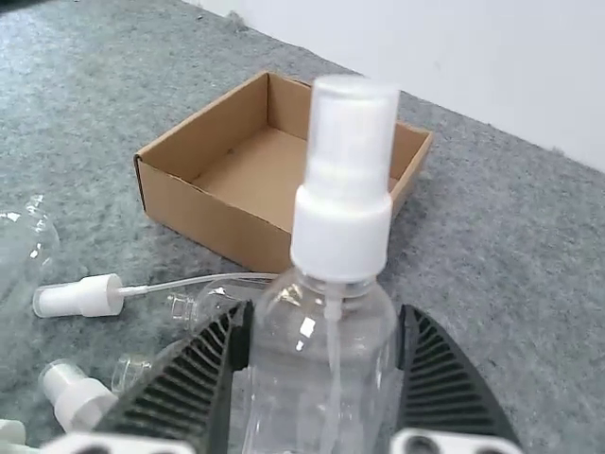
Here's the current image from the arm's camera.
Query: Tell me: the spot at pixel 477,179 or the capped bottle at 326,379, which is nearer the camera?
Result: That would be the capped bottle at 326,379.
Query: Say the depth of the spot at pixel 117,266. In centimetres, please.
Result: It's about 26.9 cm away.
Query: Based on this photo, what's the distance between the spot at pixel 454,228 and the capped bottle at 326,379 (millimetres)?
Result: It comes to 212 mm.
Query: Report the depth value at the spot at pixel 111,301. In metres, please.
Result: Looks like 0.238 m.
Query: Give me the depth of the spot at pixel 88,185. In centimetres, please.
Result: Around 31.4 cm.
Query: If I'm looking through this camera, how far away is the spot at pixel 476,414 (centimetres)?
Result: Roughly 8.6 cm.
